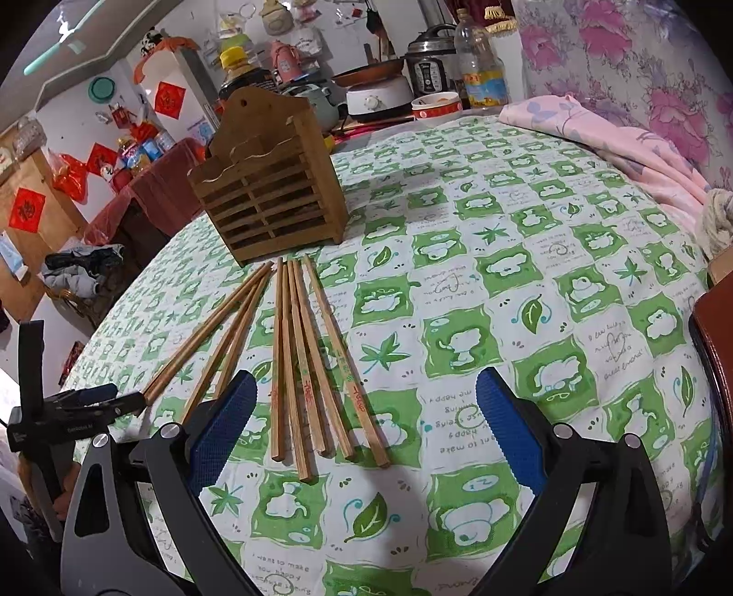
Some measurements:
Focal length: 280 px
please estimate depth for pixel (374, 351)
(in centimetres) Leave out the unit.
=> 17.4
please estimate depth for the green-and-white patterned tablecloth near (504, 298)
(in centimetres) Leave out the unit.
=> 16.7
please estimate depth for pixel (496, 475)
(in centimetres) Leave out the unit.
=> 9.8
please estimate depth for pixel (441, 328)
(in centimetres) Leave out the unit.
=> 16.9
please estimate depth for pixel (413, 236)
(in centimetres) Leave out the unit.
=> 24.8
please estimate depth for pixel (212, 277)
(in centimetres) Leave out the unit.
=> 33.9
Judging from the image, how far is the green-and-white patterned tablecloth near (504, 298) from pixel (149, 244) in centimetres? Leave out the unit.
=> 243.4
